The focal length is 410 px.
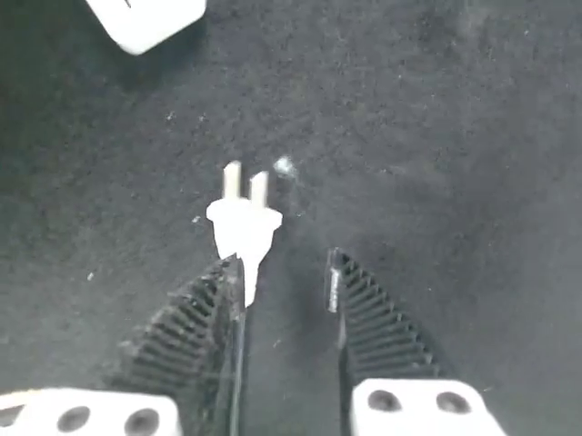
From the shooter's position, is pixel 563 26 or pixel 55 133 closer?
pixel 55 133

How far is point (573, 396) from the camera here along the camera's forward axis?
0.20m

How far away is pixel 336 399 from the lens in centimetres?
17.5

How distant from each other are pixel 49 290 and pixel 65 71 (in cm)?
7.5

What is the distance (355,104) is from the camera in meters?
0.15

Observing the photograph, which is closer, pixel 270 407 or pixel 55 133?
pixel 55 133

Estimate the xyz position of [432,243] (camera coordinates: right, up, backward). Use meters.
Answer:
(0.059, -0.013, -0.167)

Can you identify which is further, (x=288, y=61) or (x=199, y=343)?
(x=288, y=61)

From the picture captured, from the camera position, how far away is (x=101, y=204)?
14.2 centimetres

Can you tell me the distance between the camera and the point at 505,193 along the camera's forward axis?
16.8cm

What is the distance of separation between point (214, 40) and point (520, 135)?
4.80 inches

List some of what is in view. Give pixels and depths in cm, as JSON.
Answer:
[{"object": "white two-prong plug", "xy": [244, 226], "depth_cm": 14.3}]

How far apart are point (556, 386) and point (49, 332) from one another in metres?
0.22

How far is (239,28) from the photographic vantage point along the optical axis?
0.14m

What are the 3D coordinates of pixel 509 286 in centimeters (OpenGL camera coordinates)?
(9.6, -3.2, -17.8)

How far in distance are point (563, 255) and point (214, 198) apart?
0.15 metres

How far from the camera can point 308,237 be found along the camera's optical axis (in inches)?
6.19

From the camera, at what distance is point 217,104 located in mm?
141
